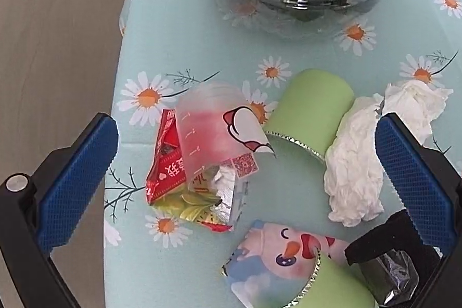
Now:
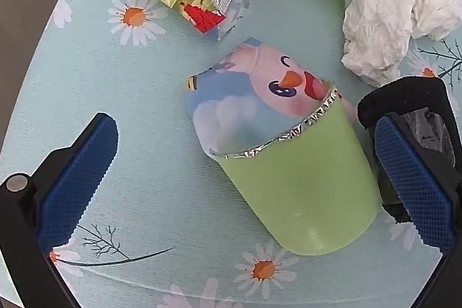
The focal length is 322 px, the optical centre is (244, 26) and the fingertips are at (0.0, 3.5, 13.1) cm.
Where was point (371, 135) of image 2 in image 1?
[360, 264]
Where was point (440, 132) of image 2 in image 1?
[407, 266]
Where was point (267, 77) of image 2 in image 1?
[273, 253]
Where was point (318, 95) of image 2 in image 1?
[313, 255]
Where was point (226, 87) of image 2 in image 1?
[246, 269]
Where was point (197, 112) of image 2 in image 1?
[233, 288]
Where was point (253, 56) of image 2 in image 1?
[260, 239]
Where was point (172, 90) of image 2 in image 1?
[212, 274]
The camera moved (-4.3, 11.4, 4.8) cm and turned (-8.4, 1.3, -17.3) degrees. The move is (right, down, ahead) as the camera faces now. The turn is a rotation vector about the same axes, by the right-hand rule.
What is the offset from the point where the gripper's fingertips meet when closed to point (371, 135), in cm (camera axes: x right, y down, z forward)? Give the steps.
Match in image 1: (360, 264)
Lens distortion: large, but it has little effect on this depth
Without the rotation = (360, 264) rotated by (8.4, -1.3, 17.3) degrees = (280, 217)
Parallax in x = 280 - 371 = -91 px
Pixels from centre = 280 - 244 = 36 px
Depth = (focal length · move right - pixels from centre · move ahead) / parallax = (322 · (-4.3) - 36 · 4.8) / (-91) = (-1384.6 - 172.8) / (-91) = -1557.4 / (-91) = 17.1 cm
Right of the camera ≈ 7.5 cm
Down from the camera ≈ 6.4 cm
From the fingertips = (right, down, depth) - fingertips = (7.5, 6.4, 17.1) - (0.0, 3.5, 13.1) = (7.5, 2.9, 4.0) cm
Between the fingers? no
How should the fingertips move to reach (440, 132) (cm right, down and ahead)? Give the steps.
Match in image 1: (407, 266)
Lens distortion: large, but it has little effect on this depth
Without the rotation = (407, 266) rotated by (8.4, -1.3, 17.3) degrees = (319, 230)
Parallax in x = 319 - 440 = -121 px
Pixels from centre = 319 - 244 = 75 px
Depth = (focal length · move right - pixels from centre · move ahead) / parallax = (322 · (-4.3) - 75 · 4.8) / (-121) = (-1384.6 - 360) / (-121) = -1744.6 / (-121) = 14.4 cm
Right of the camera ≈ 10.7 cm
Down from the camera ≈ 5.8 cm
From the fingertips = (right, down, depth) - fingertips = (10.7, 5.8, 14.4) - (0.0, 3.5, 13.1) = (10.7, 2.3, 1.3) cm
Between the fingers? no
